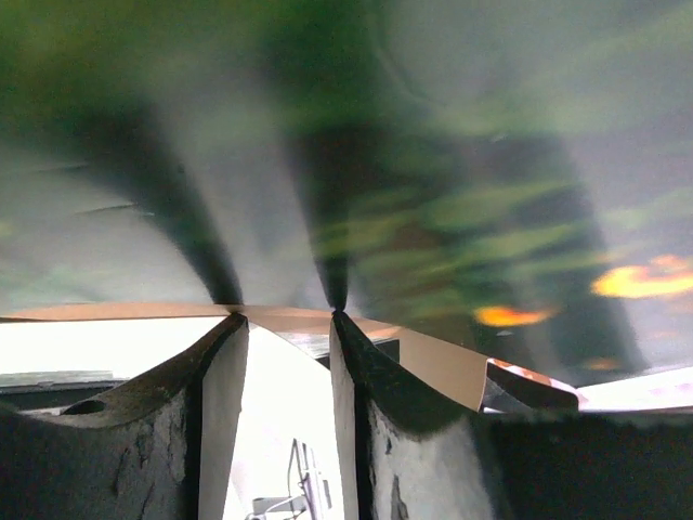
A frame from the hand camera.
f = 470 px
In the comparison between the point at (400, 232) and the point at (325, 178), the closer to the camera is the point at (325, 178).
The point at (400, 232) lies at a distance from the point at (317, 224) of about 19 mm.
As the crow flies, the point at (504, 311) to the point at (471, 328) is 22 mm.
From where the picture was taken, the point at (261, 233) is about 89 mm away.
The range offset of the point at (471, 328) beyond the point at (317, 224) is 97 mm.
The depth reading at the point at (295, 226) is 88 mm.
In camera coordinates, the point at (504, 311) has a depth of 167 mm.
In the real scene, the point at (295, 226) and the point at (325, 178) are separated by 19 mm, point to point.
